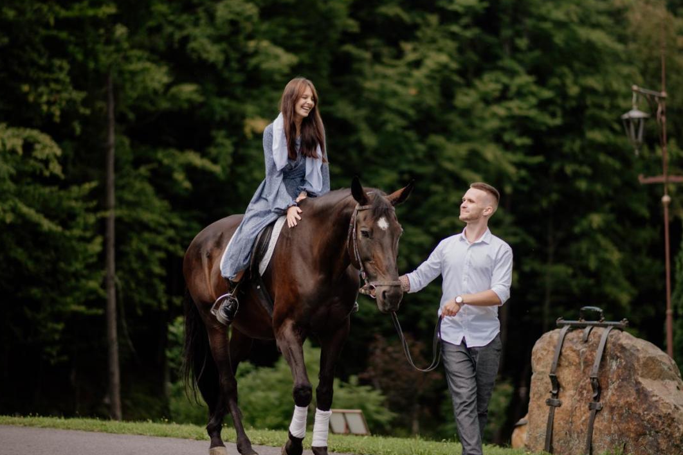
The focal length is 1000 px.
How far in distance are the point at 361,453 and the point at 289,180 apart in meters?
2.80

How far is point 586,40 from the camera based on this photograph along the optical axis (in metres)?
33.6

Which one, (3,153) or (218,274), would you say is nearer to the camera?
(218,274)

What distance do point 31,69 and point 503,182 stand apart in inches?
616

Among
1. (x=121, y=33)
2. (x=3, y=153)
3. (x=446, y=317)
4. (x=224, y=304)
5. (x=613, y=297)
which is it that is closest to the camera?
(x=446, y=317)

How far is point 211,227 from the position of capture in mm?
10315

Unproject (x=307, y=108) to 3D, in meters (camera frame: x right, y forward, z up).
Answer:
(-0.30, 8.80, 1.05)

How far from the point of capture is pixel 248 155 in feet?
90.0

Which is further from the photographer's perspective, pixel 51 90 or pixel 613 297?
pixel 613 297

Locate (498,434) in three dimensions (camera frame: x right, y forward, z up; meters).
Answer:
(4.75, 30.33, -6.24)

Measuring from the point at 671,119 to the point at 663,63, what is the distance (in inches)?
676

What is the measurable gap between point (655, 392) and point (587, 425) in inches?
28.7

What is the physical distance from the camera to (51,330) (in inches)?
922

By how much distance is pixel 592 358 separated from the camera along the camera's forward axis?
9.82 meters

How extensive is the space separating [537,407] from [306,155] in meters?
3.68

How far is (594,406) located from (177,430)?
5.01 metres

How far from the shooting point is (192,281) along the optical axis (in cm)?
1029

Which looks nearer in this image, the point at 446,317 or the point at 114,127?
the point at 446,317

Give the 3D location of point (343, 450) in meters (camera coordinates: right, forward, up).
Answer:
(0.02, 9.87, -2.19)

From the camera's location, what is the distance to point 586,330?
10087 mm

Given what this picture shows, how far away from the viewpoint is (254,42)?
89.4ft

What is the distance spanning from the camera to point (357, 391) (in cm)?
2117

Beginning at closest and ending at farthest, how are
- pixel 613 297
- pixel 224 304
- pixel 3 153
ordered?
pixel 224 304
pixel 3 153
pixel 613 297
